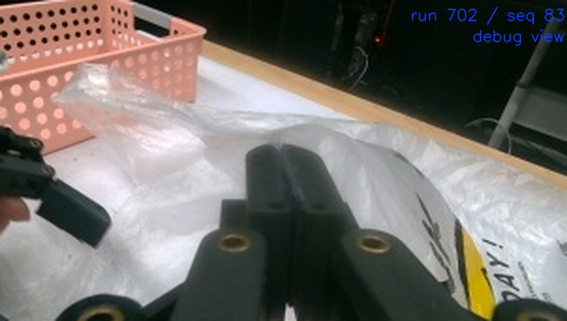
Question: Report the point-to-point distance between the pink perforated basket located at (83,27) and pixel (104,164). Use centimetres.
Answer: 27.3cm

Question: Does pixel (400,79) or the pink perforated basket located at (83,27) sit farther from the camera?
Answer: pixel (400,79)

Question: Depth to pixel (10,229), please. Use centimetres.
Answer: 27.5cm

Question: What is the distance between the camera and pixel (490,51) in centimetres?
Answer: 157.0cm

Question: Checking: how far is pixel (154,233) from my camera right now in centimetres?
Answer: 28.9cm

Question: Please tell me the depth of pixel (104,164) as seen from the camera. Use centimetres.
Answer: 35.2cm

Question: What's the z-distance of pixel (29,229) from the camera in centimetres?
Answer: 27.7cm

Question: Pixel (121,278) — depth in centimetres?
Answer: 25.2cm

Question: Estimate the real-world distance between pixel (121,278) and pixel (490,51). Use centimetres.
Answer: 164.4cm

